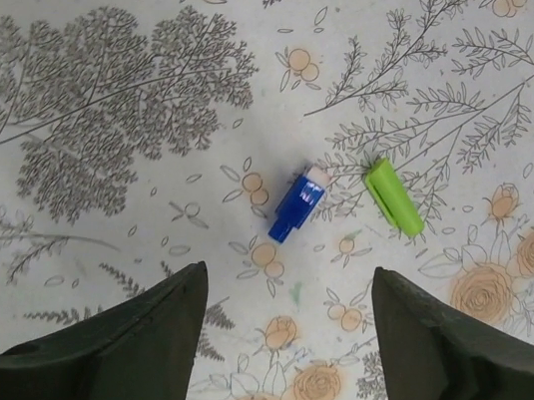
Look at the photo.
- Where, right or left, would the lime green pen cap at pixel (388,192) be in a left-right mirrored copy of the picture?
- Left
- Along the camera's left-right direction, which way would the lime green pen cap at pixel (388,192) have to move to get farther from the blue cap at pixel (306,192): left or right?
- Right
